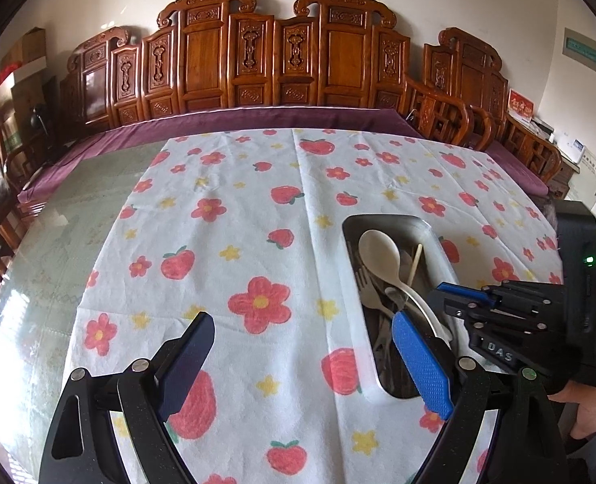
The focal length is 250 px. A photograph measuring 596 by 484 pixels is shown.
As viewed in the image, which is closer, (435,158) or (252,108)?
(435,158)

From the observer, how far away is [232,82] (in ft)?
3.303

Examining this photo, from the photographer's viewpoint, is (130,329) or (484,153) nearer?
(130,329)

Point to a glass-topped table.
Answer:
[63, 230]

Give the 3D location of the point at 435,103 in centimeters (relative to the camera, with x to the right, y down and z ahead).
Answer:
(57.5, -58.9, 81.2)

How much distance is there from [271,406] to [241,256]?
185mm

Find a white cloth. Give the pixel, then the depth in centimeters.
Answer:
[244,234], 33.7 centimeters

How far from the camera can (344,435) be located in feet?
0.568

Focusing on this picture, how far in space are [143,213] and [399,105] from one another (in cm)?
128.5

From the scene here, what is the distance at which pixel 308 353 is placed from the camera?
0.754 feet

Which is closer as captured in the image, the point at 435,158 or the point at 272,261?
the point at 272,261

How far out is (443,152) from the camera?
581mm

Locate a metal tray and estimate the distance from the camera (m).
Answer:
(389,220), 0.297 m

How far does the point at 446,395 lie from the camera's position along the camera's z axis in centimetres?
6.1

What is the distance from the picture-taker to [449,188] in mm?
451

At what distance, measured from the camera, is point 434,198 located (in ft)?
1.376

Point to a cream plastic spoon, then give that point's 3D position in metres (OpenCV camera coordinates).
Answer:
(379,254), at (0.096, 0.015, 0.280)

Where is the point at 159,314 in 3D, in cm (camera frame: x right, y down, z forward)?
(-16.2, 8.4, 24.7)

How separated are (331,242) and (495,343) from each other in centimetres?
24.4

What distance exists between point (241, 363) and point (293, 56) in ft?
4.127

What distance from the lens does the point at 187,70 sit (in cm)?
93.7
